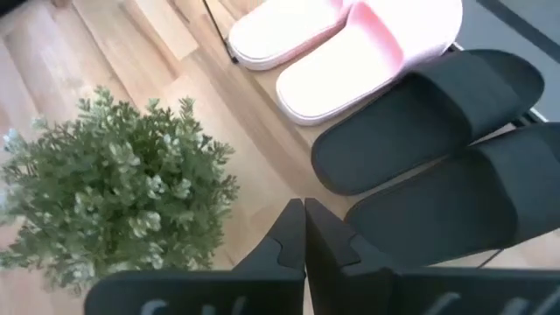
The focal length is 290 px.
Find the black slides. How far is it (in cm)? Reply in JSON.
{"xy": [430, 114], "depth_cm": 29.7}
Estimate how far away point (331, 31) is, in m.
0.35
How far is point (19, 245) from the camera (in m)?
0.19
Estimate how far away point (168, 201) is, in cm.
21.8
